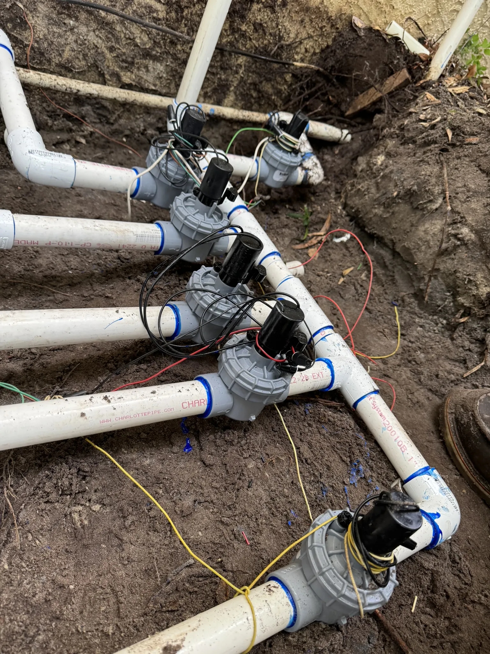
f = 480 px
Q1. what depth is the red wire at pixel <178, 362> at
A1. Roughly 72.8 centimeters from the viewpoint.

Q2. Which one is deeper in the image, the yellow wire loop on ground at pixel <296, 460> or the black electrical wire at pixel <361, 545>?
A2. The yellow wire loop on ground is the more distant one.

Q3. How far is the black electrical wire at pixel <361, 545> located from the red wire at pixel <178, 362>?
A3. 36.2 centimeters or so.

